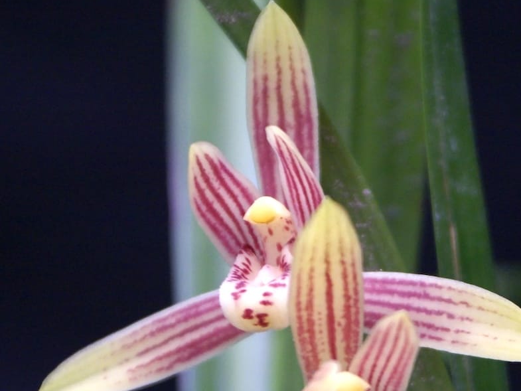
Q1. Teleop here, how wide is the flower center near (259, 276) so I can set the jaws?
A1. around 7 mm

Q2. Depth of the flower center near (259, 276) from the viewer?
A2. around 168 mm

